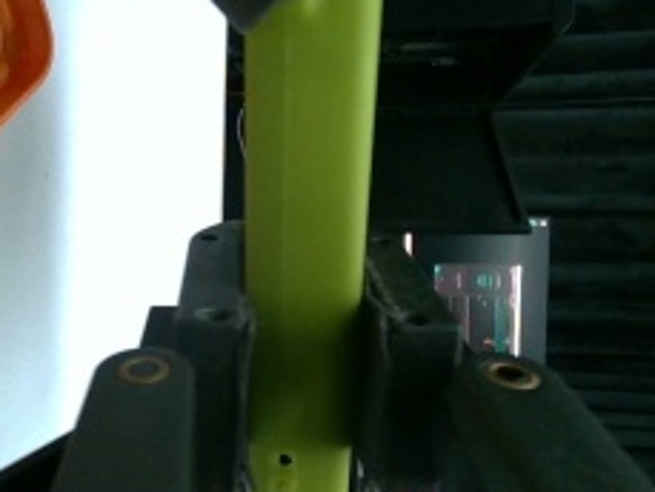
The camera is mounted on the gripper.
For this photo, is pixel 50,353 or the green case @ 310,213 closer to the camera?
the green case @ 310,213
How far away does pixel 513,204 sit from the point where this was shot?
146 centimeters
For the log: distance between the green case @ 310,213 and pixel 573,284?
185 centimeters
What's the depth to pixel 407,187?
148 centimeters
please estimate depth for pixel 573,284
180 centimeters
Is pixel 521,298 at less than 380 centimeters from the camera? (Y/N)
Y
